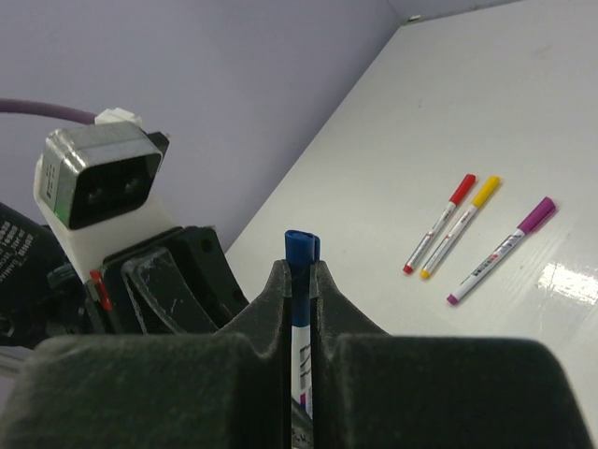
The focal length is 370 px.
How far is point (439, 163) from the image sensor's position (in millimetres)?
495

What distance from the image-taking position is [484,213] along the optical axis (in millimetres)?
406

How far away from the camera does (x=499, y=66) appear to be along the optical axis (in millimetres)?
518

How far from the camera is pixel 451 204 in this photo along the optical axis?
43.3cm

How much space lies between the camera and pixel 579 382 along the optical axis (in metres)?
0.273

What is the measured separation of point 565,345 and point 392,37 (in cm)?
71.3

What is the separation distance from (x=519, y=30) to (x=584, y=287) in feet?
1.366

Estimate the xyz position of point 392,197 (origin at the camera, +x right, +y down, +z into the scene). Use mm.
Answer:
(124, -45, 520)

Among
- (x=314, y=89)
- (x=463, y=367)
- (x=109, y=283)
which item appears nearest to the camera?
(x=463, y=367)

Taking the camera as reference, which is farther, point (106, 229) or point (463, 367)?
point (106, 229)

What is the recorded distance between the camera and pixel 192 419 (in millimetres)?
30

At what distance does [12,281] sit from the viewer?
19.3 cm

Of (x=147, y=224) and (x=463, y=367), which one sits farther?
(x=147, y=224)

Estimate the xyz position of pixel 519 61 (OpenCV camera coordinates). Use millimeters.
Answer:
(294, -231, 498)

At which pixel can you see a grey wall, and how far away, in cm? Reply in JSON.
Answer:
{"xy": [234, 84], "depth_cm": 70.3}

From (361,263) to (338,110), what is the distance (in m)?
0.409

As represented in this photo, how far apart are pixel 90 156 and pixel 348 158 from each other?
0.542 m

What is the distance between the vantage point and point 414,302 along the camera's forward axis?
1.329ft
